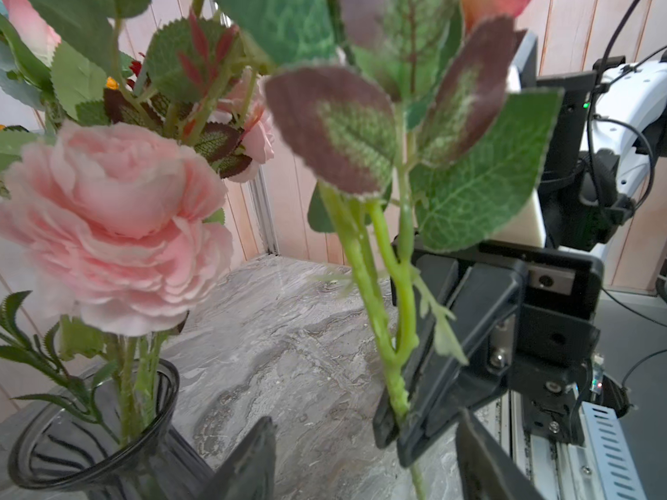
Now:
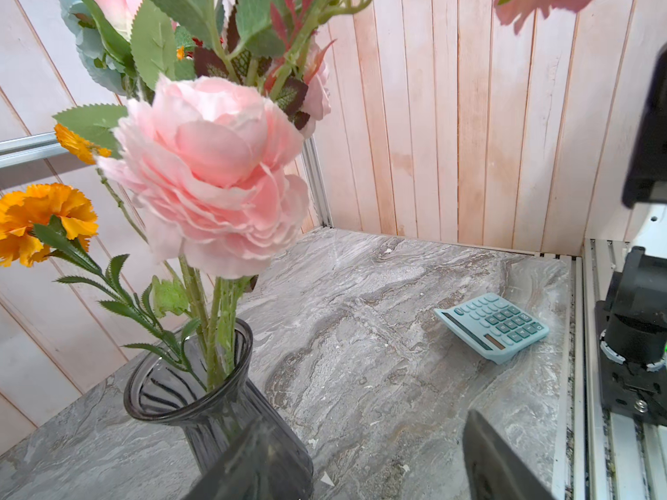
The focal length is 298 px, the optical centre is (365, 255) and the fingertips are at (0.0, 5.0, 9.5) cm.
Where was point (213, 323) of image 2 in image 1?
[131, 368]
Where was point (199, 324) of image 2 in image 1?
[115, 368]
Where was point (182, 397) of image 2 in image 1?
[88, 454]
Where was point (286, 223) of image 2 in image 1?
[201, 277]
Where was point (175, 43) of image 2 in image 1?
[103, 74]
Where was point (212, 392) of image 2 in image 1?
[126, 447]
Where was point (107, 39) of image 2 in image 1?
[21, 61]
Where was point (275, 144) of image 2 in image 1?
[194, 197]
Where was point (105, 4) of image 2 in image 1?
[23, 27]
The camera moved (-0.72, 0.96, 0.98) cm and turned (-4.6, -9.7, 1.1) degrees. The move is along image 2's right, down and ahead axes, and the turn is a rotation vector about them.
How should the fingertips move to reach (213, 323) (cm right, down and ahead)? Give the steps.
Match in image 1: (131, 368)
Lens distortion: small, but non-square pixels can throw off triangulation
Depth ~ 20.9 cm
Right of the camera ~ -10.7 cm
Down from the camera ~ 4.5 cm
Offset = (right, down, depth) - fingertips = (-10.7, 4.5, 20.9) - (0.0, 5.0, 9.5) = (-10.7, -0.5, 11.4) cm
Would the fingertips close on that exact spot? no
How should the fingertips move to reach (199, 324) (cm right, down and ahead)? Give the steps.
Match in image 1: (115, 368)
Lens distortion: small, but non-square pixels can throw off triangulation
Depth ~ 24.6 cm
Right of the camera ~ -13.7 cm
Down from the camera ~ 5.3 cm
Offset = (right, down, depth) - fingertips = (-13.7, 5.3, 24.6) - (0.0, 5.0, 9.5) = (-13.7, 0.3, 15.1) cm
Would the fingertips close on that exact spot? no
